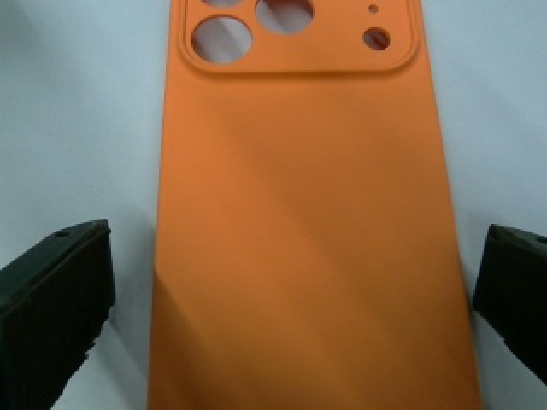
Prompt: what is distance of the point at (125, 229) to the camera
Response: Around 4.0 inches

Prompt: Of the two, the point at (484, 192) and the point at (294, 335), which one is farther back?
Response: The point at (484, 192)

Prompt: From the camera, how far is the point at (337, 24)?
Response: Around 4.2 inches

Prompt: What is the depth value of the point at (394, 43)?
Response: Around 4.1 inches

